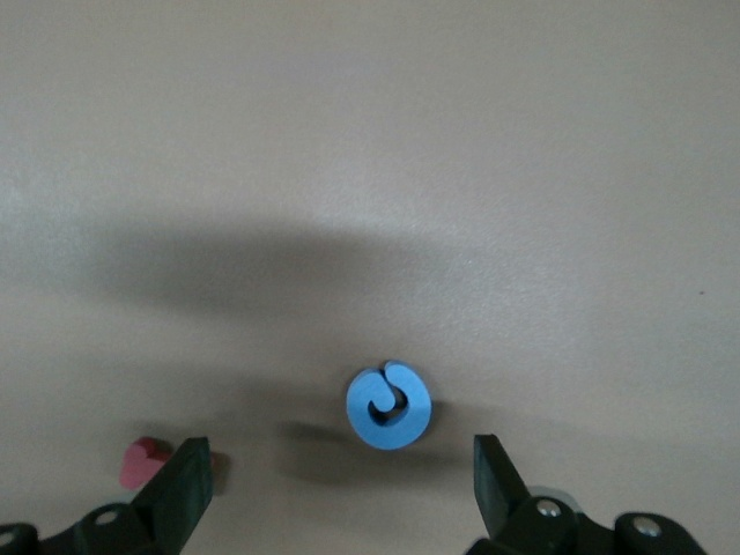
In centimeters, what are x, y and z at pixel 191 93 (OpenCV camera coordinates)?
(-6.9, -7.1, 16.9)

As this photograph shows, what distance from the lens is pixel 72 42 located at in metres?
0.167

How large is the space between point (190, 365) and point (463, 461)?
113 mm

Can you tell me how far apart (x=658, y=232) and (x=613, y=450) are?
0.090m

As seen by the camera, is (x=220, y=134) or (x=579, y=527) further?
(x=220, y=134)

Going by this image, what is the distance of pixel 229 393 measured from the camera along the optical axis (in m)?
0.172

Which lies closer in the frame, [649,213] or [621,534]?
[621,534]

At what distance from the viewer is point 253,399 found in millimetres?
172

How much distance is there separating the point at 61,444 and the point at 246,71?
6.28 inches

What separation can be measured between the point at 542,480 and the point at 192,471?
133mm

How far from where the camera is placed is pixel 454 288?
17.5cm

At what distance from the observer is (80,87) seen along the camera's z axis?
167 mm

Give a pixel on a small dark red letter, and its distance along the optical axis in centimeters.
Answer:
[143,461], 16.4 centimeters

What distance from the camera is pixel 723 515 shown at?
18.2 cm

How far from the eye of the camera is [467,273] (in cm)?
17.5

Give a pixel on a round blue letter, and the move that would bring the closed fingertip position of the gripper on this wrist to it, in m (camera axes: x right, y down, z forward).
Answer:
(389, 405), offset (0.017, -0.013, 0.003)

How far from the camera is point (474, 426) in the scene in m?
0.177

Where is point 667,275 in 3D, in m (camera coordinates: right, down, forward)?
(0.119, -0.001, 0.179)

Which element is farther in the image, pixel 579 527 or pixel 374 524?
pixel 374 524
